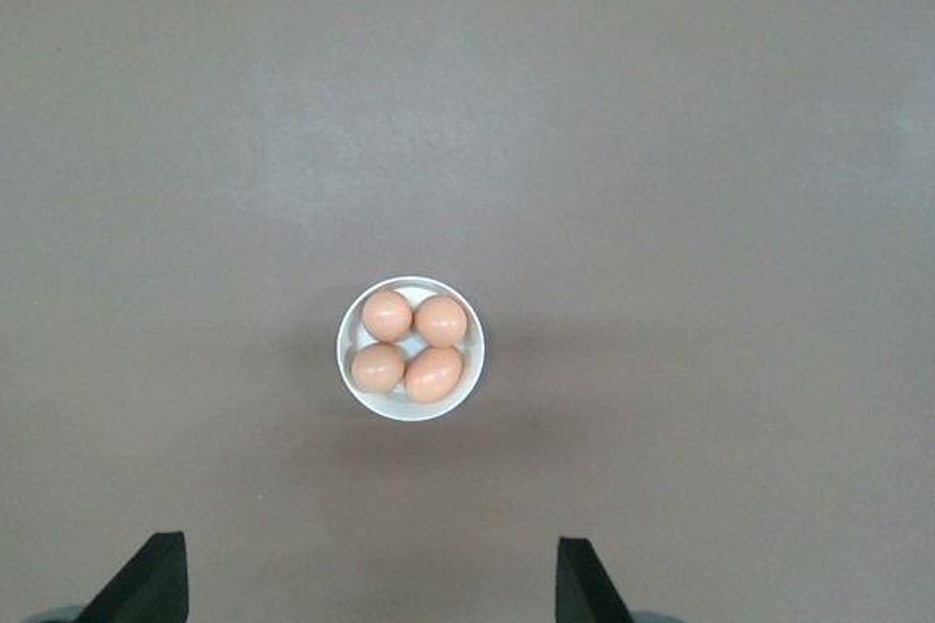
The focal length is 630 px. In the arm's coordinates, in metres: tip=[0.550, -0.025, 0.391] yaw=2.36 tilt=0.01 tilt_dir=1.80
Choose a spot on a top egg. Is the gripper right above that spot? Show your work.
Top egg: at (387, 311)
Going straight down, the gripper lands at: (396, 341)
Gap right in the picture ≈ -0.006 m
Gap up in the picture ≈ 0.025 m
Picture right, in the arm's axes = (cos(yaw), sin(yaw)) = (cos(2.36), sin(2.36)) = (-0.710, 0.704)
Picture up, in the arm's axes = (-sin(yaw), cos(yaw)) = (-0.704, -0.710)
Move = gap right × picture right + gap up × picture up = -0.006 × (-0.710, 0.704) + 0.025 × (-0.704, -0.710) = (-0.013, -0.022) m
Goal = tip + move = (0.550, -0.025) + (-0.013, -0.022) = (0.537, -0.047) m
Length of the move = √((-0.013)² + (-0.022)²) = 0.026 m
Lined up (within 0.02 m)? 0.026 ≥ 0.02, so no
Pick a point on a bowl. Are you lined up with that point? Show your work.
Bowl: at (394, 404)
Going straight down, the gripper lands at: (396, 341)
Gap right in the picture ≈ -0.003 m
Gap up in the picture ≈ -0.055 m
Picture right, in the arm's axes = (cos(yaw), sin(yaw)) = (cos(2.36), sin(2.36)) = (-0.710, 0.704)
Picture up, in the arm's axes = (-sin(yaw), cos(yaw)) = (-0.704, -0.710)
Move = gap right × picture right + gap up × picture up = -0.003 × (-0.710, 0.704) + (-0.055) × (-0.704, -0.710) = (0.041, 0.037) m
Goal = tip + move = (0.550, -0.025) + (0.041, 0.037) = (0.591, 0.012) m
Length of the move = √(0.041² + 0.037²) = 0.055 m
Lined up (within 0.02 m)? 0.055 ≥ 0.02, so no
